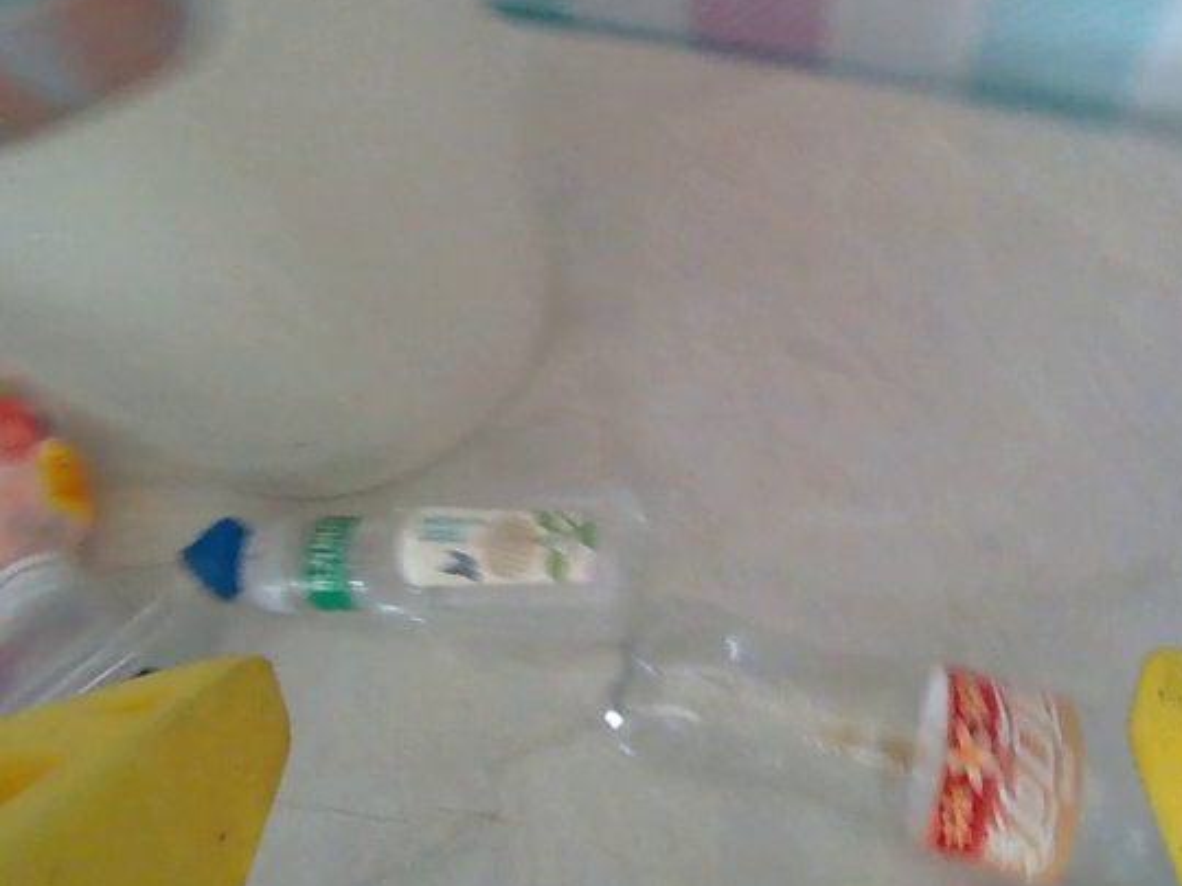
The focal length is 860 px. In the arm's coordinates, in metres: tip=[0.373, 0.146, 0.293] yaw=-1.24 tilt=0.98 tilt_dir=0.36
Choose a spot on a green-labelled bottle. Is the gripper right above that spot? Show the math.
Green-labelled bottle: at (428, 558)
Spot straight below the gripper: (736, 818)
Error right in the picture: about -0.116 m
Error up in the picture: about 0.087 m
Picture right, in the arm's axes = (cos(yaw), sin(yaw)) = (cos(-1.24), sin(-1.24)) = (0.325, -0.946)
Picture up, in the arm's axes = (-sin(yaw), cos(yaw)) = (0.946, 0.325)
Move = error right * picture right + error up * picture up = -0.116 * (0.325, -0.946) + 0.087 * (0.946, 0.325) = (0.045, 0.138) m
New position = tip + move = (0.373, 0.146) + (0.045, 0.138) = (0.418, 0.284) m
Length of the move = sqrt(0.045^2 + 0.138^2) = 0.145 m
Lined up (within 0.02 m)? 0.145 >= 0.02, so no
